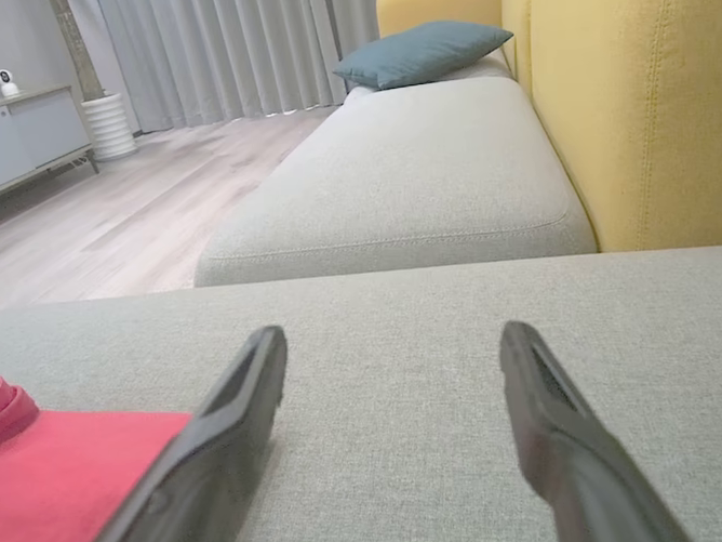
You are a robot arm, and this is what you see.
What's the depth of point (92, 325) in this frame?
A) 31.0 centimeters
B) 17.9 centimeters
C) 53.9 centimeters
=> C
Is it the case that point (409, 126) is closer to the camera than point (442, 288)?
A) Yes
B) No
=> B
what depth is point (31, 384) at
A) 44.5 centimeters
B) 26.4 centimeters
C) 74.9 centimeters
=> A
